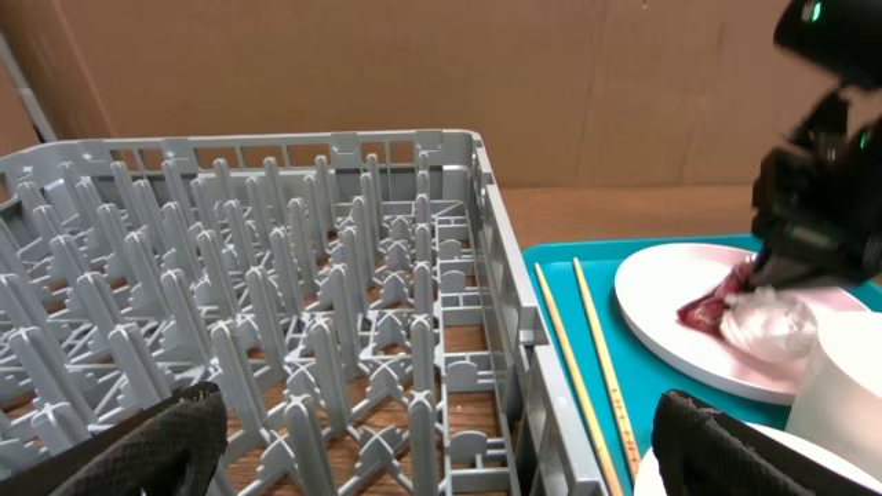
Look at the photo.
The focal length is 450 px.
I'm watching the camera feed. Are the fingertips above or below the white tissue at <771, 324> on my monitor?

The fingertips appear below the white tissue at <771, 324> in the image.

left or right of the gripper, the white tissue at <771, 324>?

Looks like right.

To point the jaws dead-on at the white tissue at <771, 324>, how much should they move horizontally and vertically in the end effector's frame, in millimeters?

Move 233mm to the right and 114mm down.

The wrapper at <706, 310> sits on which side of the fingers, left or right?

Should be right.

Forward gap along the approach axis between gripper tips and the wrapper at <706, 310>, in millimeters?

226mm.

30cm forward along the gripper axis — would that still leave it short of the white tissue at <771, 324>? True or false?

False

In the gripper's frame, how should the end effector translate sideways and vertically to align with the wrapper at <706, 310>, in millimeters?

Go 210mm to the right and 127mm down.

